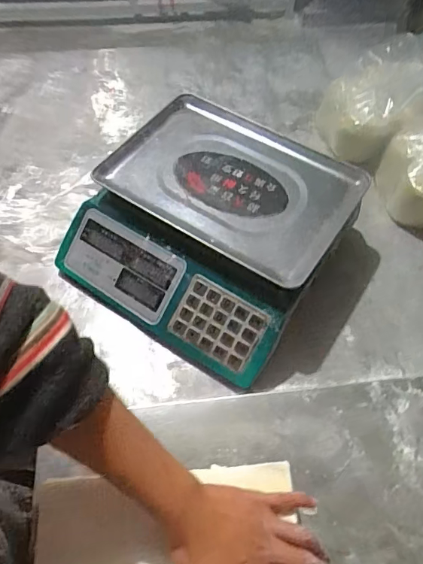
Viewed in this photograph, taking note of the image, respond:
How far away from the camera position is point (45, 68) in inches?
35.98

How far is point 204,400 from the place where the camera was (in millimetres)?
551

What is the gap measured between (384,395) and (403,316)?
0.134 m

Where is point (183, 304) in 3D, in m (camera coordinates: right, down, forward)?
(-0.038, 0.031, 0.575)

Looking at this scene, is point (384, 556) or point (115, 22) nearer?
point (384, 556)

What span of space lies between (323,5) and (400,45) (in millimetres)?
1982

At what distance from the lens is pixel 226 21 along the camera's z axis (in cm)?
247.1

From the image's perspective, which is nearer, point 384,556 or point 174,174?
point 384,556

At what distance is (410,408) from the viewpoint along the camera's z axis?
54.7 centimetres

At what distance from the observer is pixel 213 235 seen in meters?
0.564

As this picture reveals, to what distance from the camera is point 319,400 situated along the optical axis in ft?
1.811

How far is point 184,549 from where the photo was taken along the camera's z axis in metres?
0.370

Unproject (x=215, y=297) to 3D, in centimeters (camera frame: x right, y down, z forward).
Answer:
(0.5, 2.0, 56.2)

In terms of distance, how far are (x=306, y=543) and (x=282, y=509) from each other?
3.5 cm

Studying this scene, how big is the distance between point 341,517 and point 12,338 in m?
0.407

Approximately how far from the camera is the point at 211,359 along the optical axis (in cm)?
56.7

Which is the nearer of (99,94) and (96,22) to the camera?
(99,94)

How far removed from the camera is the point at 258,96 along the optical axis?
0.881 m

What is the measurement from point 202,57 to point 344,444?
834 mm

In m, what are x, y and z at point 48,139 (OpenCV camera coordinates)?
(-0.311, -0.272, 0.822)

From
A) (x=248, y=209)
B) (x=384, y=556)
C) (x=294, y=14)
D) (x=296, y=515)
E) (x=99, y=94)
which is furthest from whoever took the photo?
(x=294, y=14)

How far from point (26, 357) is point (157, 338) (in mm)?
307

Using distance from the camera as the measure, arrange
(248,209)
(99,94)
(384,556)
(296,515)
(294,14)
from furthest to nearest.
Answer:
(294,14), (99,94), (248,209), (384,556), (296,515)
